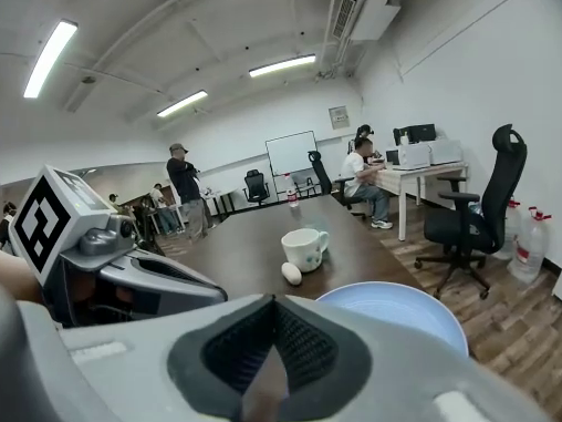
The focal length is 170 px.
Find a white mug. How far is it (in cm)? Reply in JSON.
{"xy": [303, 245], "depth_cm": 38.5}
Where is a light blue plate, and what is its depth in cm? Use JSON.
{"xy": [392, 302], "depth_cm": 23.6}
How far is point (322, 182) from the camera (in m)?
2.341
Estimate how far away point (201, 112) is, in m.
4.269
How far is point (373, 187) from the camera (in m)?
2.013
